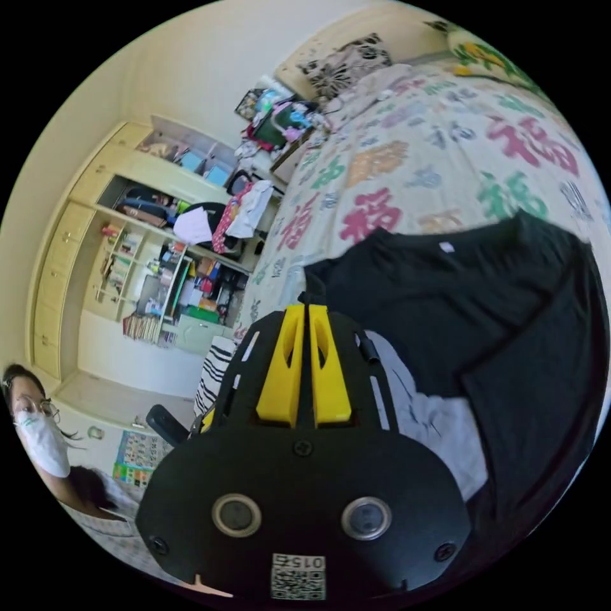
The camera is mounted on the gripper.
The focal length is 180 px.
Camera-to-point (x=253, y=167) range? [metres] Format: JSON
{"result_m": 1.500}

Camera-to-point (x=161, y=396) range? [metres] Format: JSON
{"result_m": 2.257}

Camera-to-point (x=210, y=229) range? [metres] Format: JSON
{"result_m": 1.434}

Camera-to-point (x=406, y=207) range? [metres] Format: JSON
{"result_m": 0.264}

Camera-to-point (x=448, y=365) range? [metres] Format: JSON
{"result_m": 0.159}

